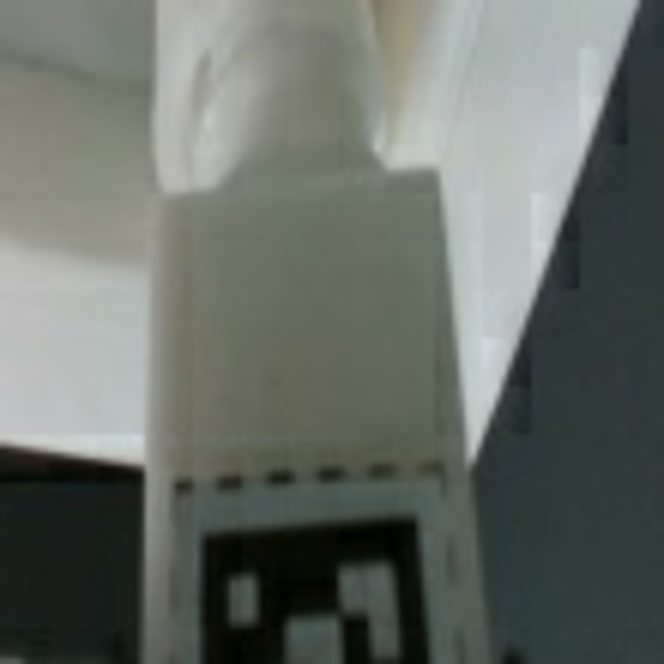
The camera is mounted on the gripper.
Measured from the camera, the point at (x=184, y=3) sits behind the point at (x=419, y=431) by 4.5 cm.
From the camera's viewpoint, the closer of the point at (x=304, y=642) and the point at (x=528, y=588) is the point at (x=304, y=642).
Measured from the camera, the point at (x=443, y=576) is 7.9 cm away.
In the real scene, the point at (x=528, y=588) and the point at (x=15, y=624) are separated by 12.0 cm, point to point.
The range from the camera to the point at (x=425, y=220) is 8.6 cm.
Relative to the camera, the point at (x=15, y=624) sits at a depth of 21.7 cm.
